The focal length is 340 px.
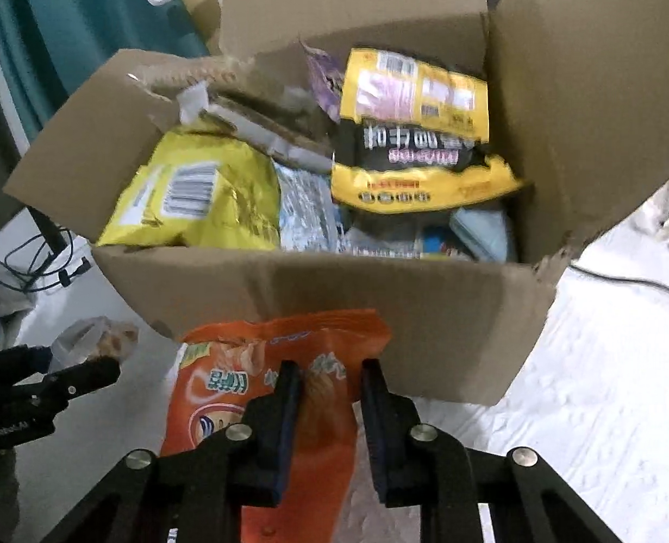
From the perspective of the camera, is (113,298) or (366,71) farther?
(113,298)

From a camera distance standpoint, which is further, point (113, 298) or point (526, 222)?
point (113, 298)

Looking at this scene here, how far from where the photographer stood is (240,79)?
170mm

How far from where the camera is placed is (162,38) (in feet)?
1.07

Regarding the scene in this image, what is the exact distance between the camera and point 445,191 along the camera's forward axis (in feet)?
0.56

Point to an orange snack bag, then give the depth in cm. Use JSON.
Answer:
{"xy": [246, 388], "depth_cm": 13.3}

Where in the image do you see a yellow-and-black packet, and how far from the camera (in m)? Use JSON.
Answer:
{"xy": [415, 143], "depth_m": 0.177}

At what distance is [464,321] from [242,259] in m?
0.09

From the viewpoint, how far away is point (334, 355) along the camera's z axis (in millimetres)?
122

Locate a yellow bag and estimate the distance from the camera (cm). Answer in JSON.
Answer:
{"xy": [204, 198], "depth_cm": 16.5}

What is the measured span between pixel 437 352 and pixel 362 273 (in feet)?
0.18

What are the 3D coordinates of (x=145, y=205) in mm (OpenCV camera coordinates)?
(-100, -36, 154)

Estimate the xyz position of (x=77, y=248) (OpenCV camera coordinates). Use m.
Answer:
(-0.467, -0.046, 0.477)

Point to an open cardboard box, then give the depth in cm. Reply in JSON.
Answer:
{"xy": [333, 282], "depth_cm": 12.9}

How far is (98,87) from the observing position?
0.22m

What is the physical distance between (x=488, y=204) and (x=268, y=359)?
0.444ft

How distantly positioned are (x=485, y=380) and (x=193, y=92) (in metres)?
0.24

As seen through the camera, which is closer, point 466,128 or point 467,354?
point 467,354

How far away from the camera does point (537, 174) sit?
0.432 feet

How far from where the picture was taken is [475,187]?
16.8 centimetres

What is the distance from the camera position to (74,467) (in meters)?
0.17
